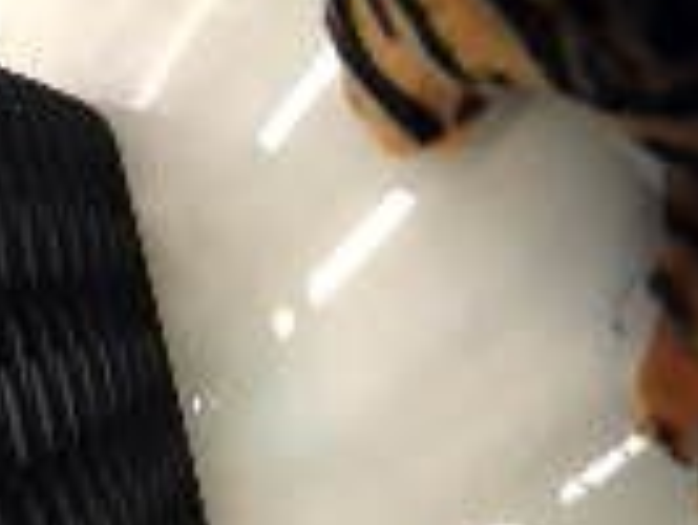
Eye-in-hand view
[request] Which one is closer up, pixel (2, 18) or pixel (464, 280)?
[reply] Pixel (464, 280).
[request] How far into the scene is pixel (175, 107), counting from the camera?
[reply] 12.6 cm.
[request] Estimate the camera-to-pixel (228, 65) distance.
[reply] 12.2 cm.
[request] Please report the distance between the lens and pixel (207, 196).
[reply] 12.5 cm.
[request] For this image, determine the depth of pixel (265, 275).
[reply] 12.2 cm.
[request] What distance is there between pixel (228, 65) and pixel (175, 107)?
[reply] 2.3 cm.
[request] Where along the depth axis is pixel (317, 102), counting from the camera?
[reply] 11.8 cm.
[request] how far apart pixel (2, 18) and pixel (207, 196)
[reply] 16.8 cm.
